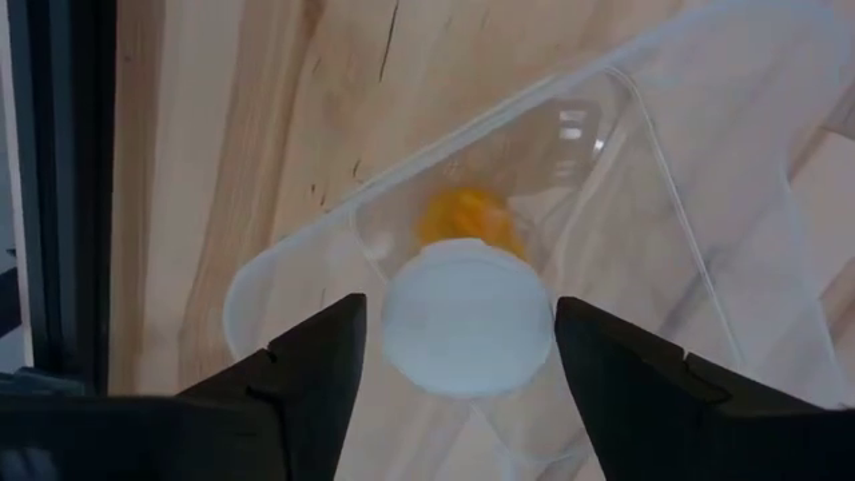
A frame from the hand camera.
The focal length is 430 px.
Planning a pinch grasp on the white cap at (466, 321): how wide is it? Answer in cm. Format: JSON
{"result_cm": 4.0}

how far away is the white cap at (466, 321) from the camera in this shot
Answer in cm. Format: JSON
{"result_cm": 9.8}

